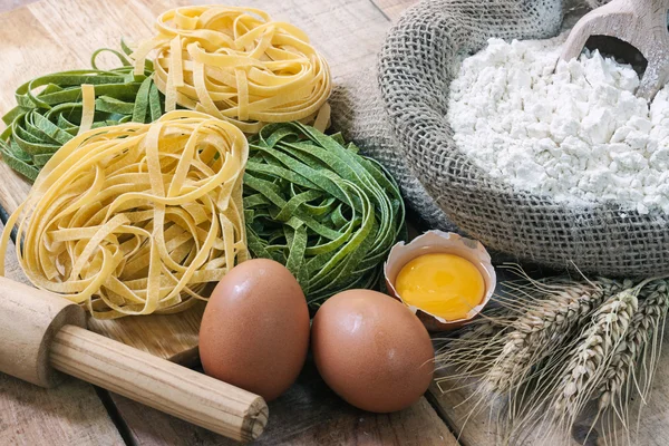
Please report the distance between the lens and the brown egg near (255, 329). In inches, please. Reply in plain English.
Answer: The camera sees the brown egg near (255, 329) at a depth of 19.2 in.
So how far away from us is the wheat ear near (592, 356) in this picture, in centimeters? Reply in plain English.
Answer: The wheat ear near (592, 356) lies at roughly 50.0 cm from the camera.
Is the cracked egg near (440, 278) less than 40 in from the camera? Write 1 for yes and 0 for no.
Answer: 1
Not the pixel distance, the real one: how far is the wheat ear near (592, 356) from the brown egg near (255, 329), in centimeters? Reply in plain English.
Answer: From the wheat ear near (592, 356) to the brown egg near (255, 329) it is 13.0 cm.
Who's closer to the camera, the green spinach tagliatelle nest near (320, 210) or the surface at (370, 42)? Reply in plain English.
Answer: Checking the green spinach tagliatelle nest near (320, 210) against the surface at (370, 42), the one with less depth is the green spinach tagliatelle nest near (320, 210).
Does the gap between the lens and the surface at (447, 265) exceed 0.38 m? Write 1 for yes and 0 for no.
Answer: 1
